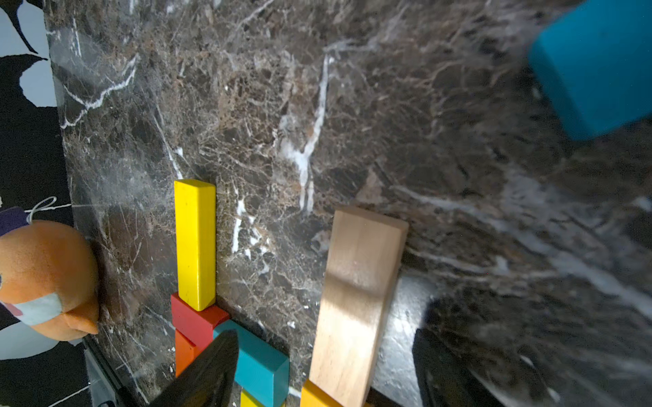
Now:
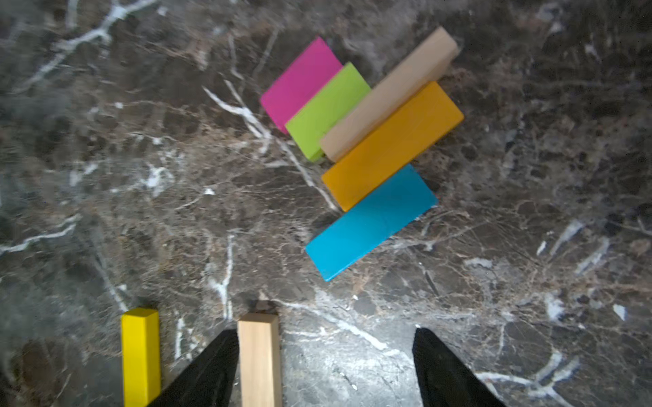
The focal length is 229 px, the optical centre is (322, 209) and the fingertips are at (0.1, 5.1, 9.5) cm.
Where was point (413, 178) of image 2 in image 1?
out of view
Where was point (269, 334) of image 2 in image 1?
[395, 243]
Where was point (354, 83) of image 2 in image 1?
out of view
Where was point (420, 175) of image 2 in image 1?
out of view
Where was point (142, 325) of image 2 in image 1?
[194, 197]
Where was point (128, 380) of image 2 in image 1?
[180, 262]
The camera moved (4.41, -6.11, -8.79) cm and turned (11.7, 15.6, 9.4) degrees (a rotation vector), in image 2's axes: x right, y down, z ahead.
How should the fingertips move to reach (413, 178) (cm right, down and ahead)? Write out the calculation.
In image 1: out of view, so can't triangulate
Depth by eye ≈ 14.7 cm
Right of the camera ≈ 5.8 cm
Down from the camera ≈ -1.8 cm
From the fingertips = (right, down, depth) - fingertips = (5.8, -1.8, 14.7) - (0.1, 5.1, 9.5) = (5.7, -6.9, 5.2) cm
Between the fingers? no
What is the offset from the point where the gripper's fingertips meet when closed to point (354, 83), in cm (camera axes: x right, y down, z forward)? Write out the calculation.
In image 1: out of view, so can't triangulate
Depth by eye ≈ 15.6 cm
Right of the camera ≈ 2.1 cm
Down from the camera ≈ -8.0 cm
From the fingertips = (right, down, depth) - fingertips = (2.1, -8.0, 15.6) - (0.1, 5.1, 9.5) = (2.0, -13.1, 6.1) cm
Between the fingers? no
